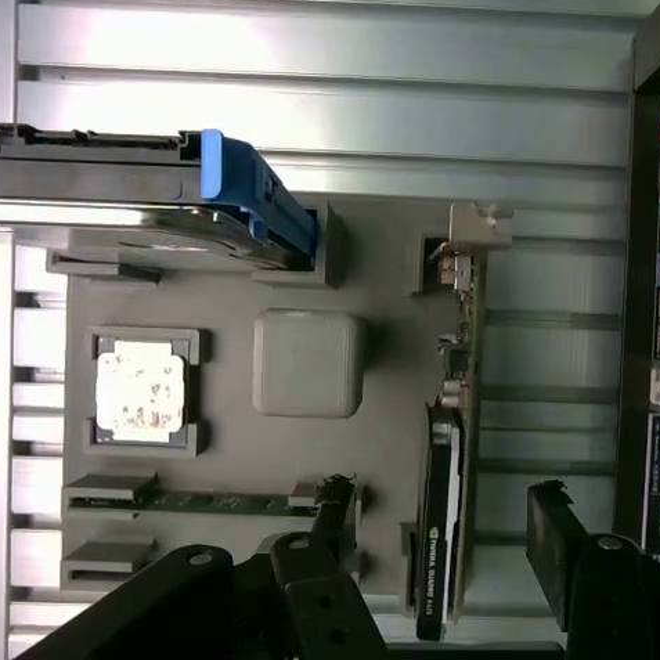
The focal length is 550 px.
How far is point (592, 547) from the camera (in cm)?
10.4
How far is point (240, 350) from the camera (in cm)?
28.3
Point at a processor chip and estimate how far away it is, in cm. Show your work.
Position in the image: (140, 377)
Endpoints: (140, 342), (140, 442)
Size in pixels = 442 - 342 = 100 px
Actual size ≈ 5.0 cm
Distance = focal length * actual size / size in pixels = 550 * 5.0 / 100 = 27.5 cm
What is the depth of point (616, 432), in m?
0.29
